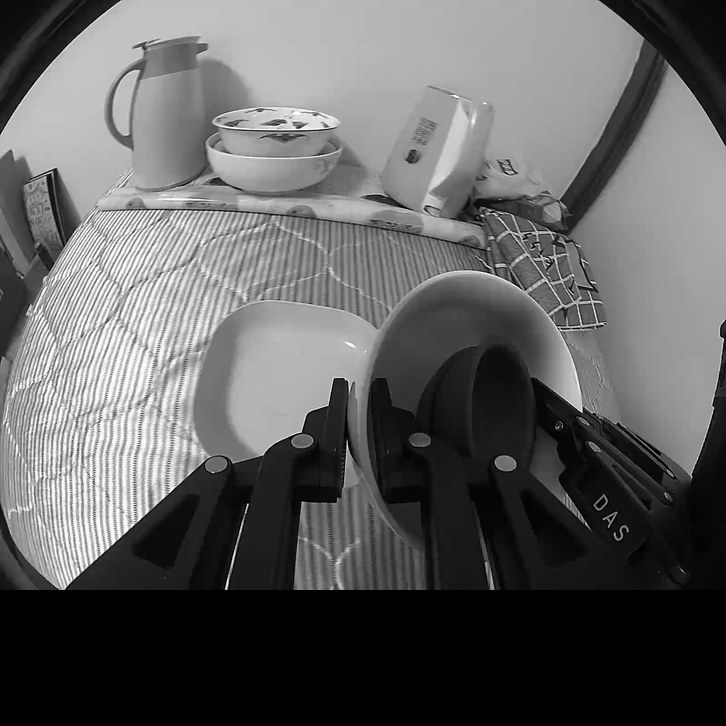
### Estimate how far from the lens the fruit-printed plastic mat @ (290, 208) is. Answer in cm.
32.0 cm

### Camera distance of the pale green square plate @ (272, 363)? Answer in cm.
21.9 cm

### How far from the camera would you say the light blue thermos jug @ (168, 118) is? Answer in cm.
23.3 cm

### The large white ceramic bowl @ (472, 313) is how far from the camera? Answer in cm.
13.3 cm

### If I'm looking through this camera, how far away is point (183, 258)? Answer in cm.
26.2 cm

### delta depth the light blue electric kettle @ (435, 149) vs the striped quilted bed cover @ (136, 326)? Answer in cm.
11.1 cm

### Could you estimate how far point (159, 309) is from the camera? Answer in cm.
22.4 cm

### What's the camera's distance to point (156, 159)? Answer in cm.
26.9 cm

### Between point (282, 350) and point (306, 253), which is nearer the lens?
point (282, 350)

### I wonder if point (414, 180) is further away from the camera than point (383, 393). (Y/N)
Y

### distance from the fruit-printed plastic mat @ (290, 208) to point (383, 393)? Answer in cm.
29.0 cm

